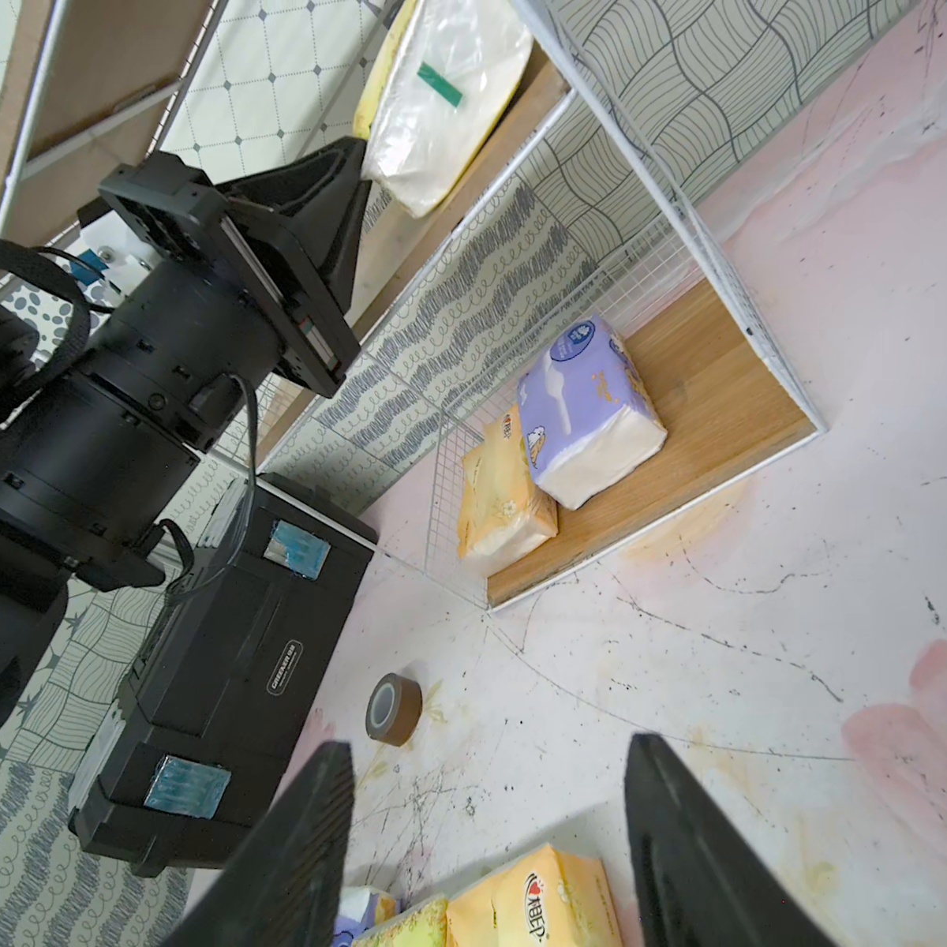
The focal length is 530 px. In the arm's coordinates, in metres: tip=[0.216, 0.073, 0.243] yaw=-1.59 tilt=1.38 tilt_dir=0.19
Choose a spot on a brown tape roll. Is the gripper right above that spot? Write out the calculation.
Brown tape roll: at (393, 708)
Where the gripper would land: (928, 939)
Gap right in the picture ≈ -0.340 m
Gap up in the picture ≈ 0.181 m
Picture right, in the arm's axes = (cos(yaw), sin(yaw)) = (cos(-1.59), sin(-1.59)) = (-0.019, -1.000)
Picture up, in the arm's axes = (-sin(yaw), cos(yaw)) = (1.000, -0.019)
Move = gap right · picture right + gap up · picture up = -0.340 · (-0.019, -1.000) + 0.181 · (1.000, -0.019) = (0.187, 0.337) m
New position = tip + move = (0.216, 0.073) + (0.187, 0.337) = (0.403, 0.410) m
Distance to move = √(0.187² + 0.337²) = 0.385 m
Lined up (within 0.02 m)? 0.385 ≥ 0.02, so no
